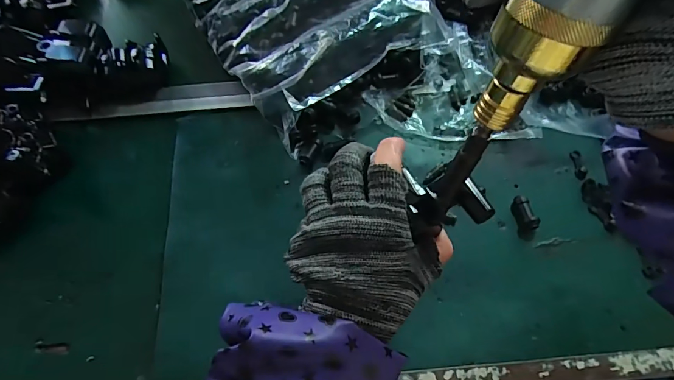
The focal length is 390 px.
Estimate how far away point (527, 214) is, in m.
0.354
